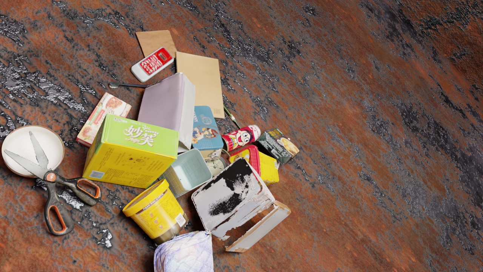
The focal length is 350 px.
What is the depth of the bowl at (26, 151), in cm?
74.2
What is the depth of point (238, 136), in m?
1.03
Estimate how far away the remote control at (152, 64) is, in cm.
102.0
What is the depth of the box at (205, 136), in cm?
96.5
